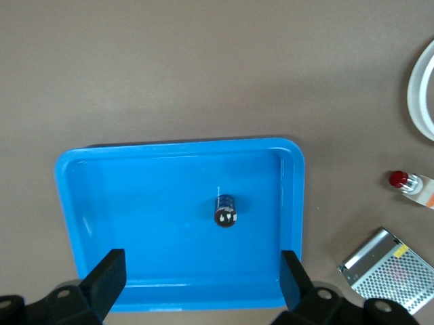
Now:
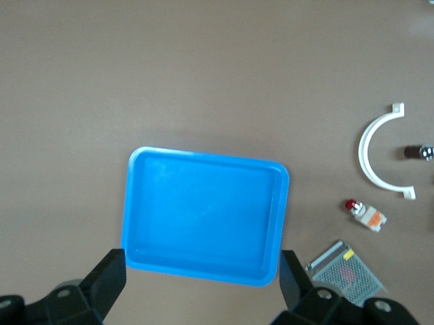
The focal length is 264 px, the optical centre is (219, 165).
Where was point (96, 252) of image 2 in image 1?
hidden
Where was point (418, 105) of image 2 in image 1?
out of view
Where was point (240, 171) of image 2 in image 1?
[228, 158]
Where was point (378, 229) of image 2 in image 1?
out of view
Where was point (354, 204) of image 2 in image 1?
[404, 180]
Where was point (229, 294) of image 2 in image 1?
[241, 314]
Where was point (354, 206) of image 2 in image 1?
[404, 183]
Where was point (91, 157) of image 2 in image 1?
[3, 175]
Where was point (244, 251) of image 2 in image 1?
[252, 263]
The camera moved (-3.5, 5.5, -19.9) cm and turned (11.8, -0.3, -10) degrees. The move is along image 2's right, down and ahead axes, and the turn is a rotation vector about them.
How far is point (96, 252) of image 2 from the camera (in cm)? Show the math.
Same point in image 1: hidden, so can't triangulate
Depth by eye ~ 58.4 cm
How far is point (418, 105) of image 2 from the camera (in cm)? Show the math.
Same point in image 1: out of view, so can't triangulate
Depth by eye ~ 54.3 cm
